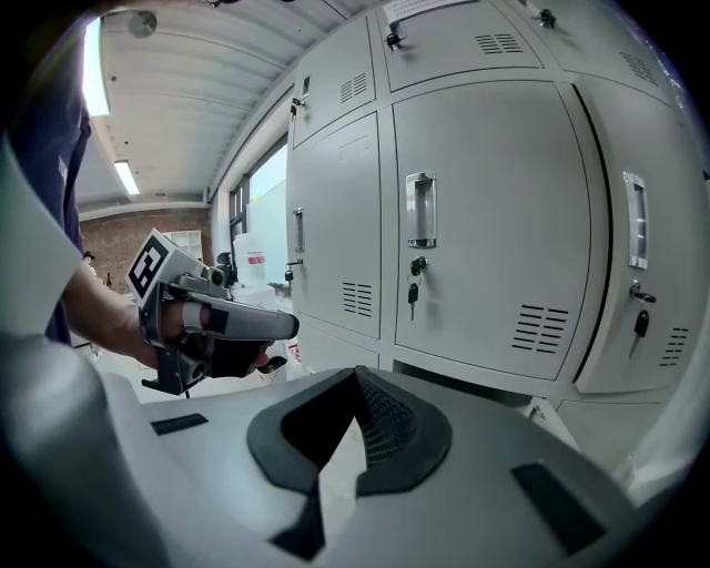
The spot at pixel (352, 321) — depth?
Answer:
33.0 cm.
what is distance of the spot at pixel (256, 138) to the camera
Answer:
139.2 cm or so.
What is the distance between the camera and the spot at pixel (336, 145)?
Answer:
Close to 28.1 cm.
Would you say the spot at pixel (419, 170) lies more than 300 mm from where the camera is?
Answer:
nope
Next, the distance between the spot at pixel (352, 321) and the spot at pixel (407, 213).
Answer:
About 22.1 cm.
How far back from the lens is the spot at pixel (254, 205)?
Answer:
It's roughly 209.2 cm from the lens.
